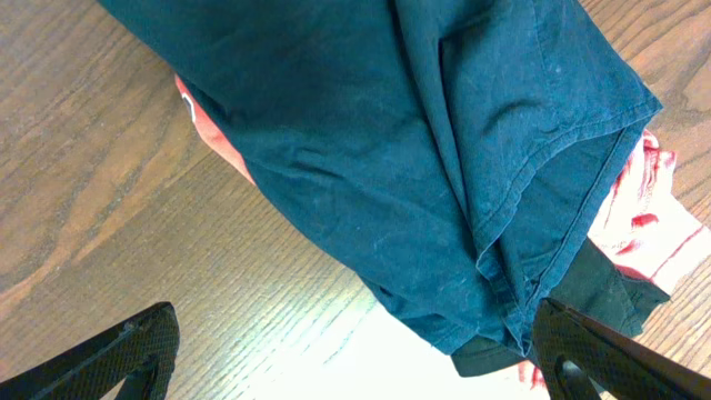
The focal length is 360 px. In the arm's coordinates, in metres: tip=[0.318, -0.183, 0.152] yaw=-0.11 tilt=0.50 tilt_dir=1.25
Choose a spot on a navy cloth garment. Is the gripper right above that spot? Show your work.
Navy cloth garment: pixel (430, 121)
Where the gripper would land: (327, 261)
Error right in the image ≈ 0.059 m
Error up in the image ≈ 0.088 m
Image right, in the arm's axes = (cos(yaw), sin(yaw)) = (cos(-0.11), sin(-0.11)) = (0.994, -0.110)
Image up, in the arm's axes = (-sin(yaw), cos(yaw)) = (0.110, 0.994)
Move = error right · image right + error up · image up = 0.059 · (0.994, -0.110) + 0.088 · (0.110, 0.994) = (0.068, 0.081) m
New position = tip + move = (0.318, -0.183) + (0.068, 0.081) = (0.386, -0.102) m
Length of the move = √(0.068² + 0.081²) = 0.106 m
Lined up (within 0.02 m)? 0.106 ≥ 0.02, so no
